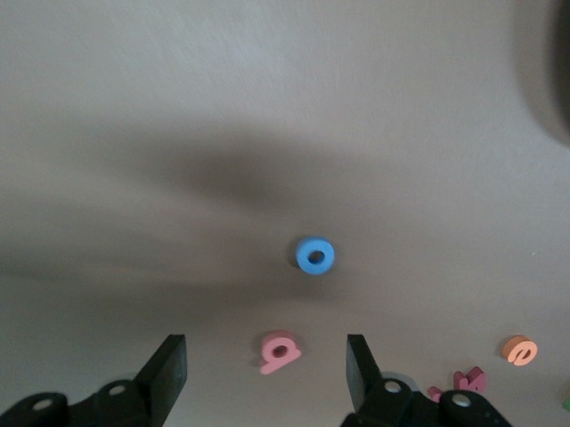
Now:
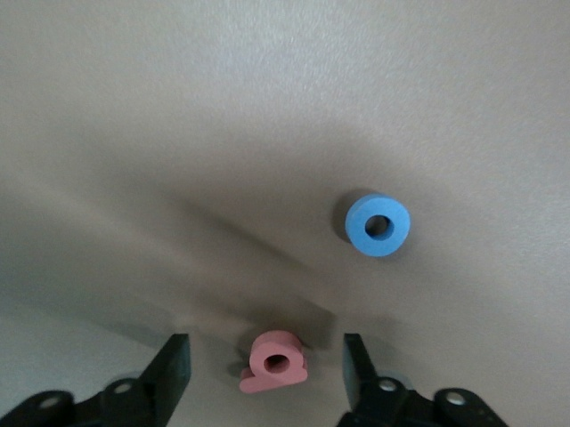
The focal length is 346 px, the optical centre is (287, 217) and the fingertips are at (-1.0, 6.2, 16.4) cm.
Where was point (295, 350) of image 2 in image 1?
[289, 339]
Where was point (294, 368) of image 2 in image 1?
[291, 351]
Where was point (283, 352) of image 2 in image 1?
[282, 343]
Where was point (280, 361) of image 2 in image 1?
[281, 350]
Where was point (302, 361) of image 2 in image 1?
[294, 345]
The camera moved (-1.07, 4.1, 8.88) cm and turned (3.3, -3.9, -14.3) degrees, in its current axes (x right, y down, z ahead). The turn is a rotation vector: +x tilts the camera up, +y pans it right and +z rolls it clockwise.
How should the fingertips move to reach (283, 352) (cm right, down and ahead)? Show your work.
In image 1: (282, 343)
Lens distortion: small, but the shift is too small to rely on once the turn is undone
Depth by eye ≈ 15.5 cm
Right of the camera = (x − centre x) × depth / focal length = (283 − 287) × 15.5 / 346 = -0.2 cm
Down from the camera = (y − centre y) × depth / focal length = (352 − 217) × 15.5 / 346 = 6.0 cm
From the fingertips = (right, down, depth) − fingertips = (-0.2, 6.0, 15.5) − (-1.0, 6.2, 16.4) = (0.8, -0.2, -0.9) cm
If I closed now, would that point be between the fingertips? yes
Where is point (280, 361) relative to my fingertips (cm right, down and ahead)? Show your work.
In image 1: (281, 350)
Lens distortion: small, but the shift is too small to rely on once the turn is undone
Depth by eye ≈ 16.2 cm
Right of the camera = (x − centre x) × depth / focal length = (280 − 287) × 16.2 / 346 = -0.3 cm
Down from the camera = (y − centre y) × depth / focal length = (361 − 217) × 16.2 / 346 = 6.7 cm
From the fingertips = (right, down, depth) − fingertips = (-0.3, 6.7, 16.2) − (-1.0, 6.2, 16.4) = (0.7, 0.5, -0.2) cm
If I closed now, would that point be between the fingertips? yes
